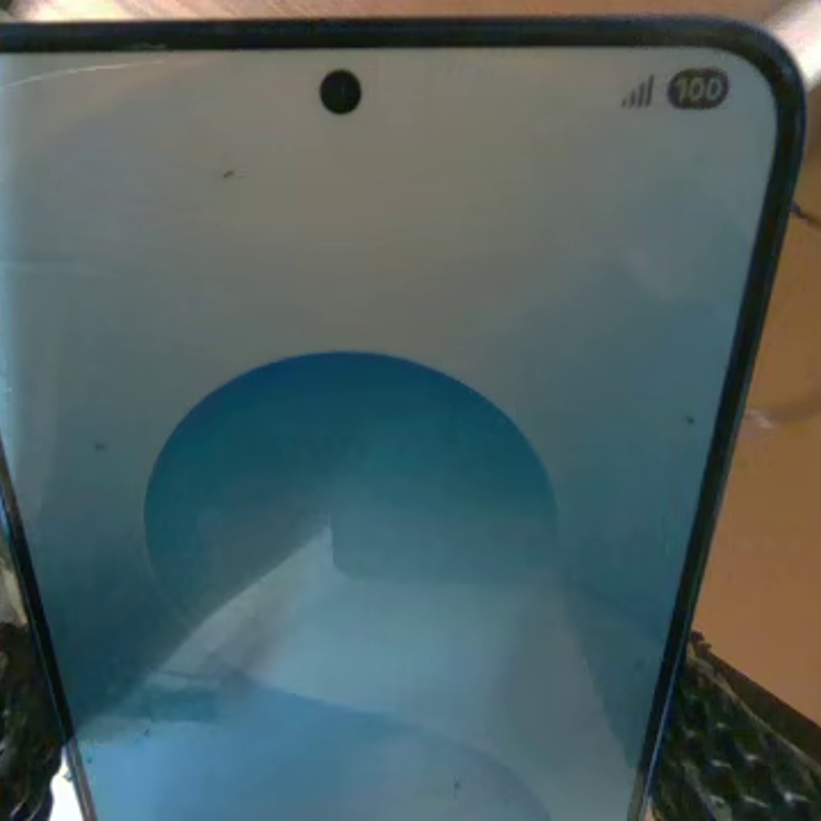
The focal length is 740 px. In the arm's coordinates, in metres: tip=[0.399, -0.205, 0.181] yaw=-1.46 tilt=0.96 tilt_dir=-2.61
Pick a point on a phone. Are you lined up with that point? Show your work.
Phone: pixel (356, 258)
Where the gripper would land, going straight down: (364, 674)
Offset right in the picture: about 0.019 m
Offset up in the picture: about 0.039 m
Picture right, in the arm's axes = (cos(yaw), sin(yaw)) = (cos(-1.46), sin(-1.46)) = (0.111, -0.994)
Picture up, in the arm's axes = (-sin(yaw), cos(yaw)) = (0.994, 0.111)
Move = offset right * picture right + offset up * picture up = 0.019 * (0.111, -0.994) + 0.039 * (0.994, 0.111) = (0.041, -0.015) m
Goal = tip + move = (0.399, -0.205) + (0.041, -0.015) = (0.440, -0.220) m
Length of the move = sqrt(0.041^2 + (-0.015)^2) = 0.044 m
Lined up (within 0.02 m)? 0.044 >= 0.02, so no
